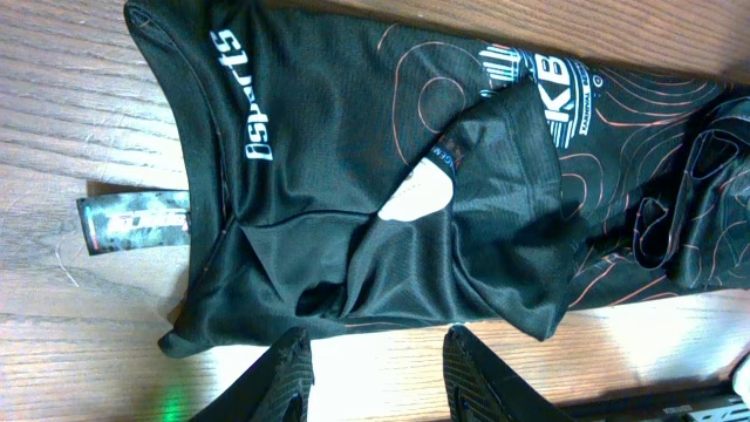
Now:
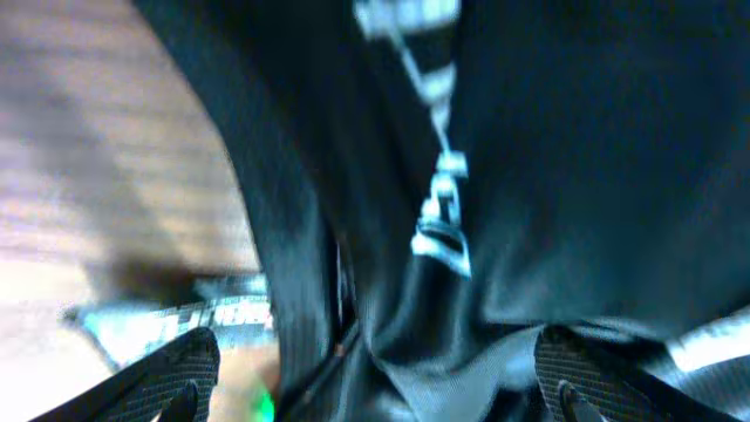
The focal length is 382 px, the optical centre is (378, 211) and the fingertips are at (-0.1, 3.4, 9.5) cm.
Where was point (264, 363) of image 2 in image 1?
[176, 270]
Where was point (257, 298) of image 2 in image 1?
[178, 210]
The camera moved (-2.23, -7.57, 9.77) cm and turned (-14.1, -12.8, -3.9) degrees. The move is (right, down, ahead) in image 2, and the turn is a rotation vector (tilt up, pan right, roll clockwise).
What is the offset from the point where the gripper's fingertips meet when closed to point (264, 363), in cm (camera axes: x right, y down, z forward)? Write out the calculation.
Match in image 1: (176, 270)
Lens distortion: small
With the camera's turn undone = (176, 270) rotated by (14.1, 12.8, 3.9) degrees = (276, 164)
Disparity in y = 164 - 363 = -199 px
Pixels from centre = 164 - 211 = -47 px
Depth = (focal length * move down - pixels from centre * move ahead) / disparity = (382 * (-7.57) - (-47) * 9.77) / (-199) = (-2891.74 - (-459.19)) / (-199) = -2432.55 / (-199) = 12.2 cm
Right of the camera = (x - centre x) * depth / focal length = (264 - 378) * 12.2 / 382 = -3.6 cm
Down from the camera = (y - centre y) * depth / focal length = (363 - 211) * 12.2 / 382 = 4.9 cm
Offset = (right, down, depth) - fingertips = (-3.6, 4.9, 12.2) - (-0.1, 3.4, 9.5) = (-3.5, 1.5, 2.7) cm
Is that point where the fingertips would close? no
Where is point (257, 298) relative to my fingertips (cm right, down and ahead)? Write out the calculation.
Match in image 1: (178, 210)
Lens distortion: small
With the camera's turn undone = (178, 210) rotated by (14.1, 12.8, 3.9) degrees = (276, 108)
Disparity in y = 108 - 298 = -190 px
Pixels from centre = 108 - 211 = -103 px
Depth = (focal length * move down - pixels from centre * move ahead) / disparity = (382 * (-7.57) - (-103) * 9.77) / (-190) = (-2891.74 - (-1006.31)) / (-190) = -1885.43 / (-190) = 9.9 cm
Right of the camera = (x - centre x) * depth / focal length = (257 - 378) * 9.9 / 382 = -3.1 cm
Down from the camera = (y - centre y) * depth / focal length = (298 - 211) * 9.9 / 382 = 2.3 cm
Offset = (right, down, depth) - fingertips = (-3.1, 2.3, 9.9) - (-0.1, 3.4, 9.5) = (-3.0, -1.1, 0.4) cm
Is that point where the fingertips would close? maybe
